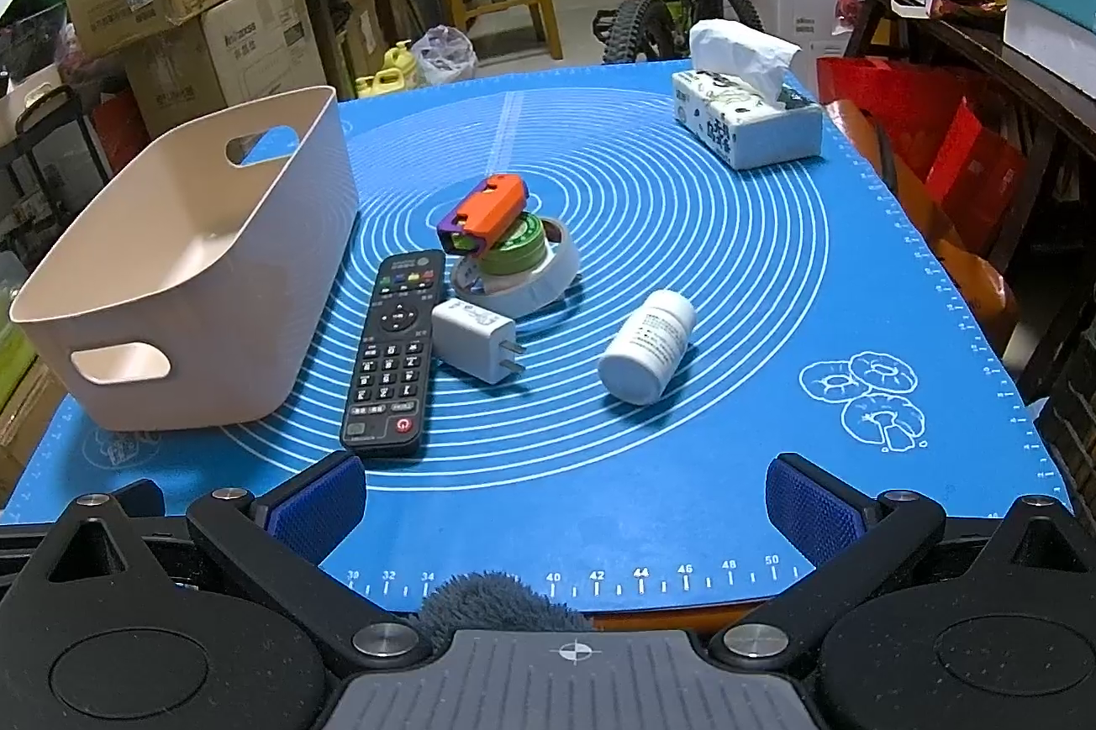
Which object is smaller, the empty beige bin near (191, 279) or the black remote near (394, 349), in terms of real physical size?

The black remote

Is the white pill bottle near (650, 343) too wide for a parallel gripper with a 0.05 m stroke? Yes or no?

No

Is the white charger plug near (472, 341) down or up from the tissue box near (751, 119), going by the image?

Down

